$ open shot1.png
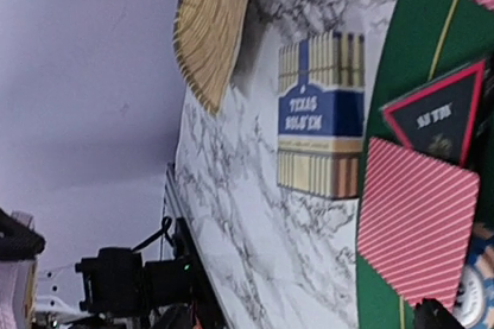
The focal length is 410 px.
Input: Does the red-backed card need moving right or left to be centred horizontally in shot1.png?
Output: left
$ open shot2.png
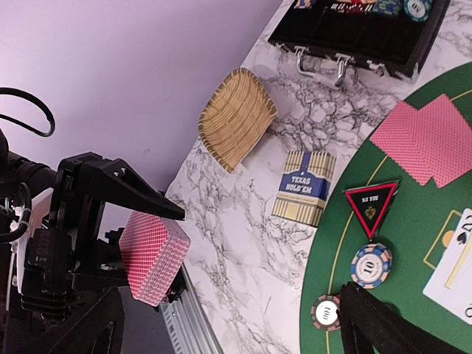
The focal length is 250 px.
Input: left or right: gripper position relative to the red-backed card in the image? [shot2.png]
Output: left
